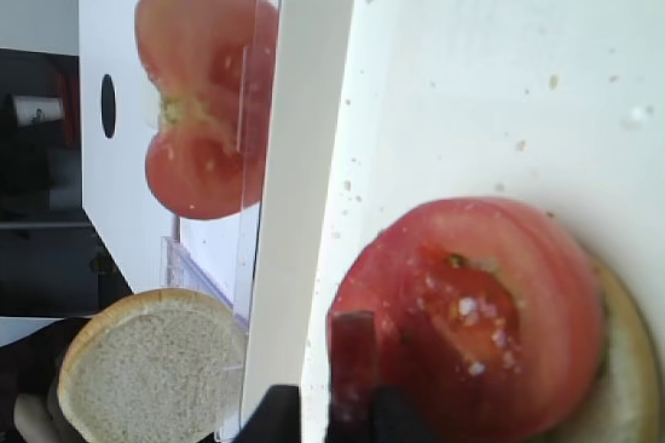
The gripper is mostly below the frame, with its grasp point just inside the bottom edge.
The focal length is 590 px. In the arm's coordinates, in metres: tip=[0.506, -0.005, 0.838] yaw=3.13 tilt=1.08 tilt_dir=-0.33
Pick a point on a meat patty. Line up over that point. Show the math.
Meat patty: pixel (352, 358)
Spot straight below the gripper: (464, 405)
Error right in the image ≈ 0.009 m (measured parallel to the ground, though from here the point appears left of the landing spot)
Error up in the image ≈ 0.017 m
Image right, in the arm's axes = (cos(yaw), sin(yaw)) = (cos(3.13), sin(3.13)) = (-1.000, 0.012)
Image up, in the arm's axes = (-sin(yaw), cos(yaw)) = (-0.012, -1.000)
Move = error right * image right + error up * image up = 0.009 * (-1.000, 0.012) + 0.017 * (-0.012, -1.000) = (-0.009, -0.017) m
Target = tip + move = (0.506, -0.005) + (-0.009, -0.017) = (0.497, -0.022) m
Distance to move = sqrt((-0.009)^2 + (-0.017)^2) = 0.019 m
Already lined up (within 0.02 m)? 0.019 < 0.02, so yes
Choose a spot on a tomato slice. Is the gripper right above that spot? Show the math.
Tomato slice: pixel (518, 317)
Spot straight below the gripper: (464, 405)
Error right in the image ≈ 0.014 m
Error up in the image ≈ 0.022 m
Image right, in the arm's axes = (cos(yaw), sin(yaw)) = (cos(3.13), sin(3.13)) = (-1.000, 0.012)
Image up, in the arm's axes = (-sin(yaw), cos(yaw)) = (-0.012, -1.000)
Move = error right * image right + error up * image up = 0.014 * (-1.000, 0.012) + 0.022 * (-0.012, -1.000) = (-0.014, -0.022) m
Target = tip + move = (0.506, -0.005) + (-0.014, -0.022) = (0.492, -0.027) m
Distance to move = sqrt((-0.014)^2 + (-0.022)^2) = 0.026 m
Lined up (within 0.02 m)? 0.026 >= 0.02, so no
